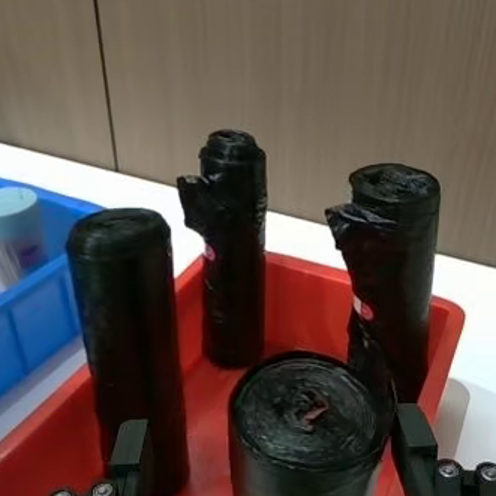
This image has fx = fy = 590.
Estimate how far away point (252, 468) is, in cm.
15.8
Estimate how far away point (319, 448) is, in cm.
15.5
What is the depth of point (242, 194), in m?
0.341
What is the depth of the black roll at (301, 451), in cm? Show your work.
Physical span ≈ 4.2 cm
Edges: (230, 453), (383, 450)
Span in pixels = √((383 − 230)² + (453 − 450)²) = 153 px
Depth = focal length × physical span ÷ span in pixels = 590 × 4.2 ÷ 153 = 16.2 cm
